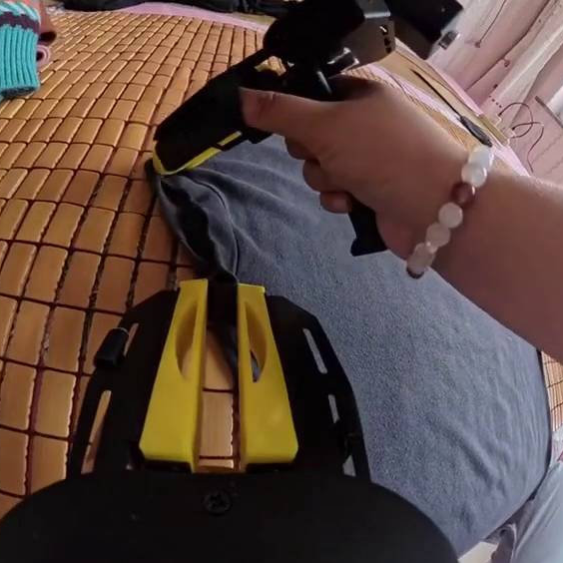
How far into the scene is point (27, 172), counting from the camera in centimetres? About 17.5 cm
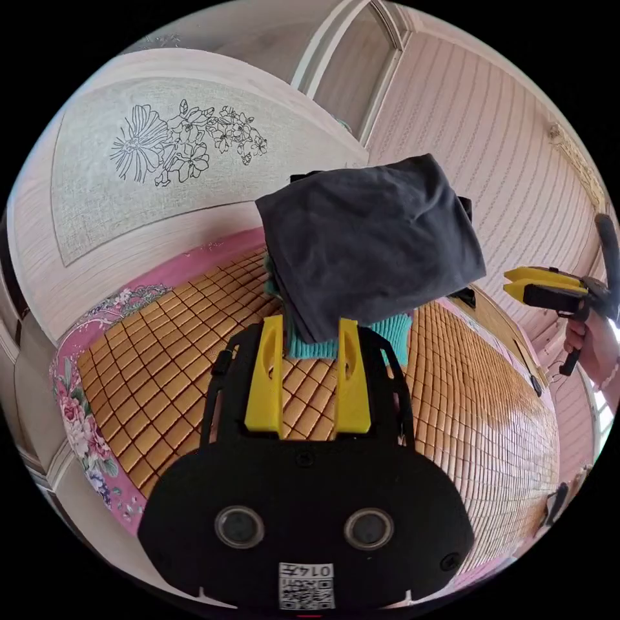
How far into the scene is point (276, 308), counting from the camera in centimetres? About 31.6 cm
